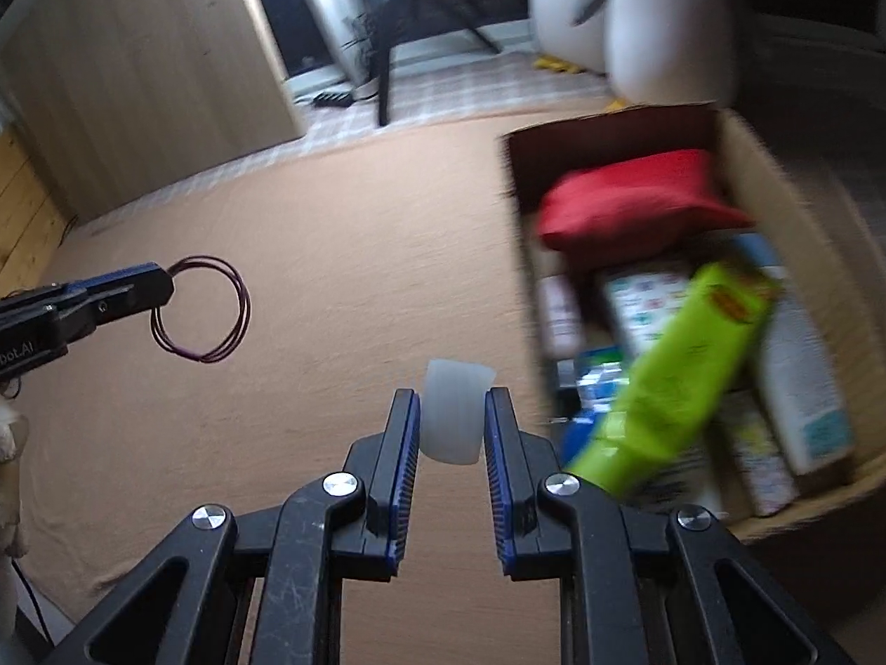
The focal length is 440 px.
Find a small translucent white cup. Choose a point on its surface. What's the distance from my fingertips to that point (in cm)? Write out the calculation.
Where the fingertips would meet: pixel (453, 409), depth: about 12.9 cm
Small translucent white cup: pixel (453, 411), depth: about 12.3 cm
Forward = object depth - fingertip depth = 12.3 - 12.9 = -0.6 cm
Right of the fingertips: about 0.0 cm
Down from the fingertips: about -0.1 cm
Straight-line distance = sqrt(forward^2 + right^2 + down^2) = sqrt((-0.6)^2 + 0.0^2 + (-0.1)^2) = 0.6 cm
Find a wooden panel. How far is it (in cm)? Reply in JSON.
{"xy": [145, 35], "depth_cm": 38.0}
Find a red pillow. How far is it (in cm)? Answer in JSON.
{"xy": [637, 198], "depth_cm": 21.2}
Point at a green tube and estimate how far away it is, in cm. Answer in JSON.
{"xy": [679, 373], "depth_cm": 17.0}
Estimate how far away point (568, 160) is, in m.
0.284
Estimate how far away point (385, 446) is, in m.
0.091
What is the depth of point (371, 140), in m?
0.429
